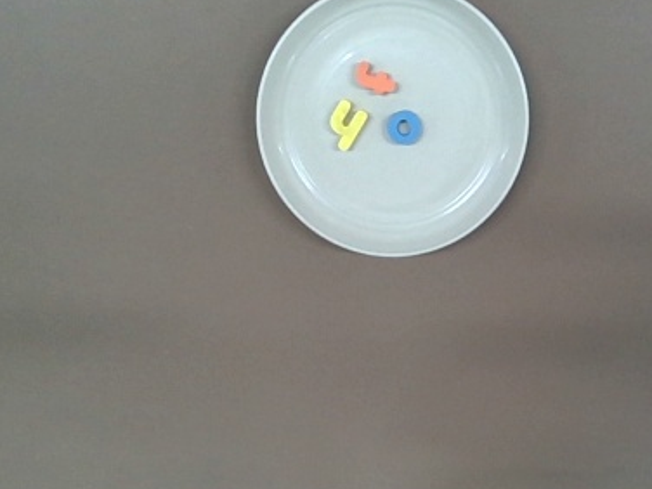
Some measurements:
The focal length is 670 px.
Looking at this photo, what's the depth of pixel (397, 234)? 0.527 m.
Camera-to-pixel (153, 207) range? The camera is 0.554 m from pixel (153, 207).
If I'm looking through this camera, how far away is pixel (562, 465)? Depth: 0.580 m.
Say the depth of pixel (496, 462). Somewhere near 0.587 m.
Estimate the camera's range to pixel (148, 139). I'd estimate 0.540 m.
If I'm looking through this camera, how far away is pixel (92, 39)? Close to 0.523 m.
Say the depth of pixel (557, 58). Its depth is about 0.490 m.
